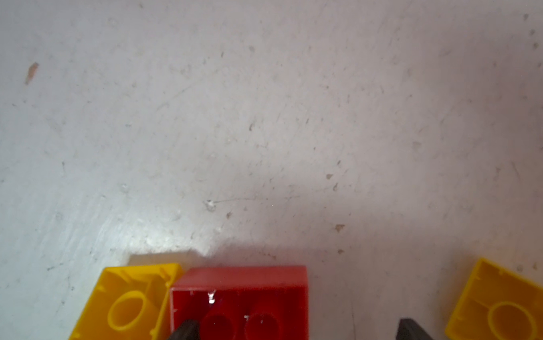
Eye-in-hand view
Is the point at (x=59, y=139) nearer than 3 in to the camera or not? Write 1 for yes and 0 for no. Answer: 0
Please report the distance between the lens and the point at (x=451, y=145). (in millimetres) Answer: 103 mm.
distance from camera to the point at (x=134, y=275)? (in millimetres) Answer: I'd say 111 mm.
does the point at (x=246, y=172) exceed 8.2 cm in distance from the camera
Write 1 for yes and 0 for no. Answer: 1
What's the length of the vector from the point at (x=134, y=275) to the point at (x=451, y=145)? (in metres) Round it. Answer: About 0.14 m, straight-line.
